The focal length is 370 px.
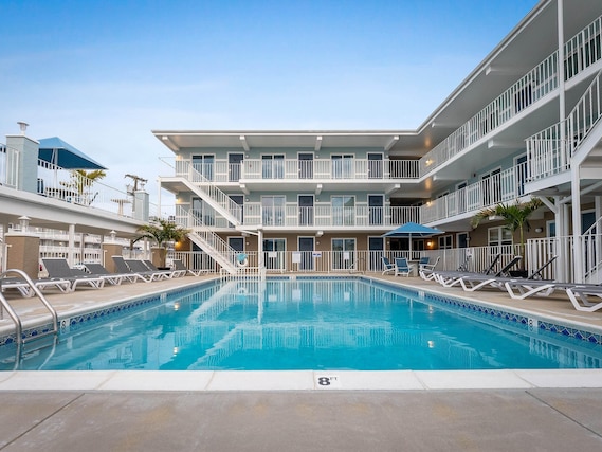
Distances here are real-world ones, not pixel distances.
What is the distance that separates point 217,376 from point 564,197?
1017 centimetres

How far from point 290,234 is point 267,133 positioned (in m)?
6.00

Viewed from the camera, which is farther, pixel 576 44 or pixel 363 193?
pixel 363 193

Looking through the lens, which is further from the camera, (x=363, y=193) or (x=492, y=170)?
(x=363, y=193)

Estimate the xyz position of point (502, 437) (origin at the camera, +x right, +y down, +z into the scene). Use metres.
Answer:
(1.13, 1.19, 2.09)

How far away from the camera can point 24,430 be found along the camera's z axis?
2.17 meters

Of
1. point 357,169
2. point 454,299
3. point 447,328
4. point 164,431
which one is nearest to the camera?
point 164,431

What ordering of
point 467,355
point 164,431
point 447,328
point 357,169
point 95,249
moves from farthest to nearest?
1. point 95,249
2. point 357,169
3. point 447,328
4. point 467,355
5. point 164,431

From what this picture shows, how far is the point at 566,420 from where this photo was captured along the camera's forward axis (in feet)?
7.60

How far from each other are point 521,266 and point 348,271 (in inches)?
375

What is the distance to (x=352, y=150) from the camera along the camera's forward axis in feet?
72.8

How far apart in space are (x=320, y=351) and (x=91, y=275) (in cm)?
866

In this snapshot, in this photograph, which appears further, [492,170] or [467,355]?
[492,170]

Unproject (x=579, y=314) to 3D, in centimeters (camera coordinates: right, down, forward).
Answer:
(434, 138, 582)

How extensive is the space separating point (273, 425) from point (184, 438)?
1.69 ft

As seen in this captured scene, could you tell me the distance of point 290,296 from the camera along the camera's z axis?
1102 centimetres

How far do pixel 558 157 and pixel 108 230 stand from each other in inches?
632

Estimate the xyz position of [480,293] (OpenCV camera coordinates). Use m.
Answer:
(4.48, 1.69, 9.27)

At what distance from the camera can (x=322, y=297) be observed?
1082 cm

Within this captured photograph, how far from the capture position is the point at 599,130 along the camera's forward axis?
714 centimetres

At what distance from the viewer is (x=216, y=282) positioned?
617 inches

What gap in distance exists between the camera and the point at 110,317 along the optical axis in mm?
7194

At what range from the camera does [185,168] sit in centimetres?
2060
